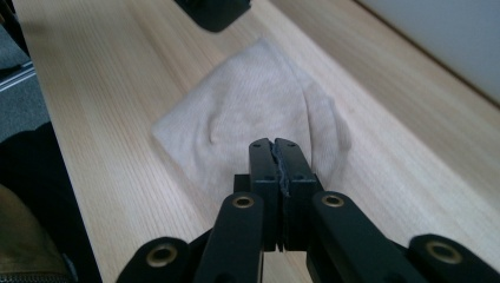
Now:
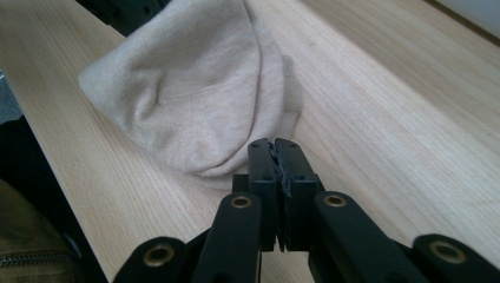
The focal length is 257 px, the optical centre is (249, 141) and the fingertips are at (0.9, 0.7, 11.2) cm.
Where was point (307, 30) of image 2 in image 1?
[347, 95]
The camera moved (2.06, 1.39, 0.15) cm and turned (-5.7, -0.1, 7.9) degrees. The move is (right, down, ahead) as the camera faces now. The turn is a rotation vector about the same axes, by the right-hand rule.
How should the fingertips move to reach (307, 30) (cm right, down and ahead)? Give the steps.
Match in image 1: (347, 95)
Lens distortion: small
Without the rotation = (347, 95) rotated by (5.7, 0.1, -7.9) degrees = (341, 55)
Shift in x = 341 − 307 = 34 px
Pixels from centre = 341 − 249 = 92 px
Depth = (focal length × move right − pixels from centre × move ahead) / shift = (257 × 2.06 − 92 × 0.15) / 34 = (529.42 − 13.8) / 34 = 515.62 / 34 = 15.2 cm
Right of the camera = (x − centre x) × depth / focal length = (307 − 249) × 15.2 / 257 = 3.4 cm
Down from the camera = (y − centre y) × depth / focal length = (30 − 141) × 15.2 / 257 = -6.6 cm
From the fingertips = (right, down, depth) − fingertips = (3.4, -6.6, 15.2) − (0.9, 0.7, 11.2) = (2.5, -7.3, 4.0) cm
Between the fingers? no
